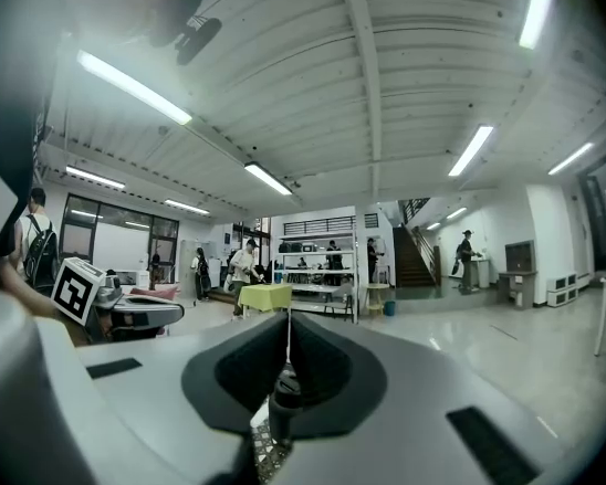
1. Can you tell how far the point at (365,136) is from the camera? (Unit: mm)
1997 mm
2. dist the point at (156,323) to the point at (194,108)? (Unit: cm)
219.1 cm
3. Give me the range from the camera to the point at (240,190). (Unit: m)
3.573 m
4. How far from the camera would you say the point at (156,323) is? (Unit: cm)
17.6 cm
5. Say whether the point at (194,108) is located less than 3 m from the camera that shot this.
yep
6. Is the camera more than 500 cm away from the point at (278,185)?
nope
